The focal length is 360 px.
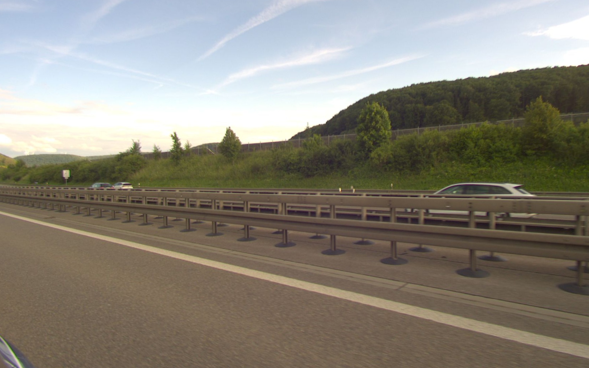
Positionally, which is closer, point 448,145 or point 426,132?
point 448,145

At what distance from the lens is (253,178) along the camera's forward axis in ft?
167

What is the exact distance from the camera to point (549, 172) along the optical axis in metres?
31.5

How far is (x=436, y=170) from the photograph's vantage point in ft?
123

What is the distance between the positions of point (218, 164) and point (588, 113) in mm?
48435

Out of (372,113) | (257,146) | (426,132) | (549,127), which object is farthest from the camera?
(257,146)

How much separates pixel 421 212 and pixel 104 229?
9833mm

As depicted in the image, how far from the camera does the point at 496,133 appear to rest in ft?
119

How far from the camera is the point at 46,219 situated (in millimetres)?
15715

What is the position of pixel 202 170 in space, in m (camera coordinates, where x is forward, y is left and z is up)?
(59.10, 15.14, 2.11)

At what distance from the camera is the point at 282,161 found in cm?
4815

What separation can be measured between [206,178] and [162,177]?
450 inches

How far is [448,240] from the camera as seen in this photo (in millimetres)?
5388

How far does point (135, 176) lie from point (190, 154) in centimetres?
1383

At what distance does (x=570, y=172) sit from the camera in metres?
30.8

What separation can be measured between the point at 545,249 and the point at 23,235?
42.5ft

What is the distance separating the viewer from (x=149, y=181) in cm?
6515

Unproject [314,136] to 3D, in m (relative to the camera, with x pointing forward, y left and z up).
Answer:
(49.32, -2.79, 6.46)

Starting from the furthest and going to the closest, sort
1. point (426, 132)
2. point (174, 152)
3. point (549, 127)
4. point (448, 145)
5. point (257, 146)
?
point (174, 152), point (257, 146), point (426, 132), point (448, 145), point (549, 127)

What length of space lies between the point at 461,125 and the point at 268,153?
27649 mm

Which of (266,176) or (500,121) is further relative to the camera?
(266,176)

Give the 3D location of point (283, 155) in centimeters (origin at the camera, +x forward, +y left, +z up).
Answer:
(5007, 154, 386)

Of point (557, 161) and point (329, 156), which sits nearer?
point (557, 161)
